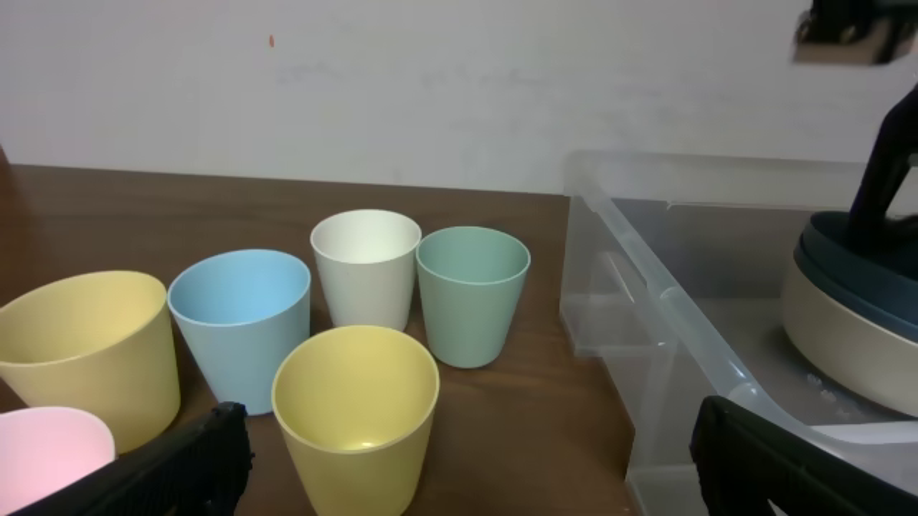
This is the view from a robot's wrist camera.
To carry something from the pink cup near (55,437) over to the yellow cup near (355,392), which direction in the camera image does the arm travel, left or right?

Right.

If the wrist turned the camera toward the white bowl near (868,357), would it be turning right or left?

Right.

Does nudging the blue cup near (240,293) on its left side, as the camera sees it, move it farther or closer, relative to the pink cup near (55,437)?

Farther.

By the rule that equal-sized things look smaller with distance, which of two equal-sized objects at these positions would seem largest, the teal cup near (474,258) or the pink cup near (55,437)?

The pink cup.

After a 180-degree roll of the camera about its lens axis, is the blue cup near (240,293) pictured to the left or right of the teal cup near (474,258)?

Right.

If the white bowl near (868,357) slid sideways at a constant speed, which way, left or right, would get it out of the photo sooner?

Right.

